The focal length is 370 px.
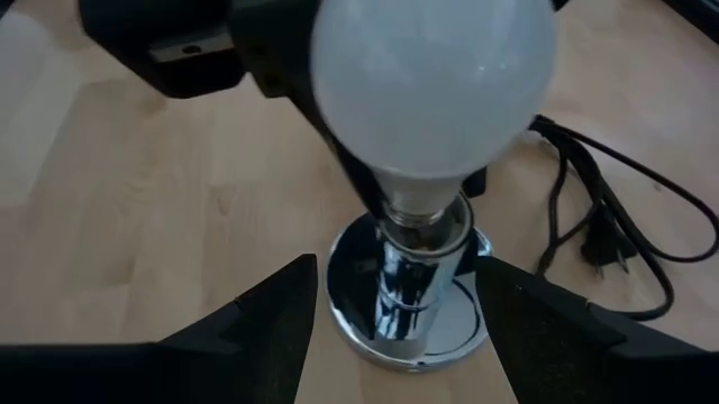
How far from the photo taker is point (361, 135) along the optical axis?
91 mm

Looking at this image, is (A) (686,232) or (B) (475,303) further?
(A) (686,232)

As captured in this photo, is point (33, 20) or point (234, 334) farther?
point (33, 20)

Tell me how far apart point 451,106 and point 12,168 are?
350 mm

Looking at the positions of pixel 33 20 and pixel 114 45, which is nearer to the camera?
pixel 114 45

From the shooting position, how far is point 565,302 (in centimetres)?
7.3

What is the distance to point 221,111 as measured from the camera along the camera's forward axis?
1.030ft

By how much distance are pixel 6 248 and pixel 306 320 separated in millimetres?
266

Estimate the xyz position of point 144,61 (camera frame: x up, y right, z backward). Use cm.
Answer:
(5.4, -8.1, -13.6)

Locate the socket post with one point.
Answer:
(410, 269)

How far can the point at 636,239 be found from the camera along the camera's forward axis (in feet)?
0.76

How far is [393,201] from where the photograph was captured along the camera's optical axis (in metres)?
0.13

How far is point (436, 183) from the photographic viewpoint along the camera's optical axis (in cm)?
9.8

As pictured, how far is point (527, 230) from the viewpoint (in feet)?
0.79

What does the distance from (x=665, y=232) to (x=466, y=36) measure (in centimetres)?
24.9

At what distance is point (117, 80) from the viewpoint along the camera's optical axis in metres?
0.34

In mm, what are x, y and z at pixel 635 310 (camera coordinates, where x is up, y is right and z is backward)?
(-61, 159, -209)

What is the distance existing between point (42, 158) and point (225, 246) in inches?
7.10
